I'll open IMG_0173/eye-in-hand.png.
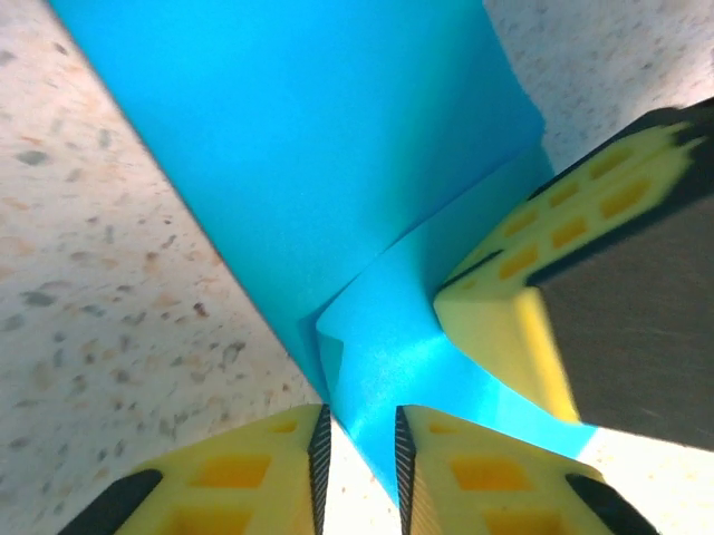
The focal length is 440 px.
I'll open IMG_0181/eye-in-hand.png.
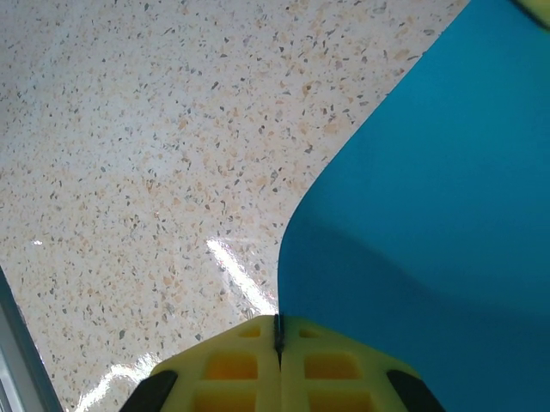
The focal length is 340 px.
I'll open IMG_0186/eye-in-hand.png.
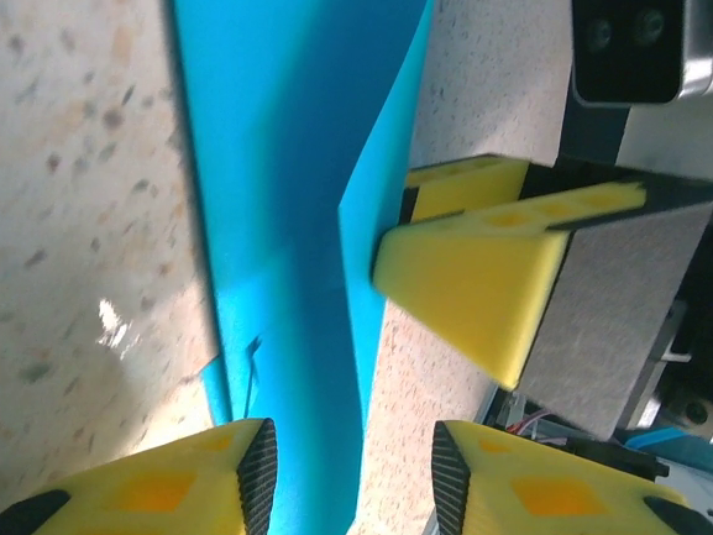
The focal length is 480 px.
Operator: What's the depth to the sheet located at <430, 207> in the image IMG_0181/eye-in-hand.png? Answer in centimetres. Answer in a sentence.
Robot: The estimated depth of the sheet located at <430, 207> in the image IMG_0181/eye-in-hand.png from the camera is 10.5 cm.
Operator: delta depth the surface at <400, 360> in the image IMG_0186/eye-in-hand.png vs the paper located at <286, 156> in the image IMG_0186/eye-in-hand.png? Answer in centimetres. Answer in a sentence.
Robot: The depth of the surface at <400, 360> in the image IMG_0186/eye-in-hand.png minus the depth of the paper located at <286, 156> in the image IMG_0186/eye-in-hand.png comes out to 11.2 cm.
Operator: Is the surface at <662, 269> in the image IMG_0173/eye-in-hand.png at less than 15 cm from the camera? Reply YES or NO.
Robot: YES
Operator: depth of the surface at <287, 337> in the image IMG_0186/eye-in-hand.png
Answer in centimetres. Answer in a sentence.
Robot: In camera coordinates, the surface at <287, 337> in the image IMG_0186/eye-in-hand.png has a depth of 12.2 cm.
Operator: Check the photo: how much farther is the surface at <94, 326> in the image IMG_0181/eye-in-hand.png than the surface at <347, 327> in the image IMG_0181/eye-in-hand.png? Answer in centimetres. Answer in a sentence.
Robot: The surface at <94, 326> in the image IMG_0181/eye-in-hand.png sits deeper in the scene than the surface at <347, 327> in the image IMG_0181/eye-in-hand.png, by 6.9 cm.
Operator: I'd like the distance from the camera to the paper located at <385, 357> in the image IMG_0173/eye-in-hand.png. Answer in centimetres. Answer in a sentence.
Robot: The camera is separated from the paper located at <385, 357> in the image IMG_0173/eye-in-hand.png by 11.4 cm.
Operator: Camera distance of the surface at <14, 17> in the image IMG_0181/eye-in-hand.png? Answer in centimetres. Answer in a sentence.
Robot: The camera sees the surface at <14, 17> in the image IMG_0181/eye-in-hand.png at a depth of 24.7 cm.
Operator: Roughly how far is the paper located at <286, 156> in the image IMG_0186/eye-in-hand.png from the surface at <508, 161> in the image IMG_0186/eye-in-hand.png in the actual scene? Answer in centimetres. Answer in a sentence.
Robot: The actual distance between the paper located at <286, 156> in the image IMG_0186/eye-in-hand.png and the surface at <508, 161> in the image IMG_0186/eye-in-hand.png is close to 8.5 cm.
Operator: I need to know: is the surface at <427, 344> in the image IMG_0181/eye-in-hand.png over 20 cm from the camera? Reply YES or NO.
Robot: NO
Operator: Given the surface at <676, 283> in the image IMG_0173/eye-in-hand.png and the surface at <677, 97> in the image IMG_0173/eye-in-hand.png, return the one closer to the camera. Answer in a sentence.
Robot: In the comparison between the surface at <676, 283> in the image IMG_0173/eye-in-hand.png and the surface at <677, 97> in the image IMG_0173/eye-in-hand.png, the closer to the camera is the surface at <676, 283> in the image IMG_0173/eye-in-hand.png.
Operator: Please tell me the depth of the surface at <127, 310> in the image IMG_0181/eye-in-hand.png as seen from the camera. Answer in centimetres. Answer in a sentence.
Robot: Looking through the camera, the surface at <127, 310> in the image IMG_0181/eye-in-hand.png is about 17.1 cm away.
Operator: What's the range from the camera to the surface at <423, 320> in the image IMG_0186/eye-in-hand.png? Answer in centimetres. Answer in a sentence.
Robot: Relative to the camera, the surface at <423, 320> in the image IMG_0186/eye-in-hand.png sits at a depth of 10.8 cm.
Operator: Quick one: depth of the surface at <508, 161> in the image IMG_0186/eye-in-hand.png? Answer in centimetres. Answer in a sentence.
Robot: From the look of it, the surface at <508, 161> in the image IMG_0186/eye-in-hand.png is 15.9 cm from the camera.
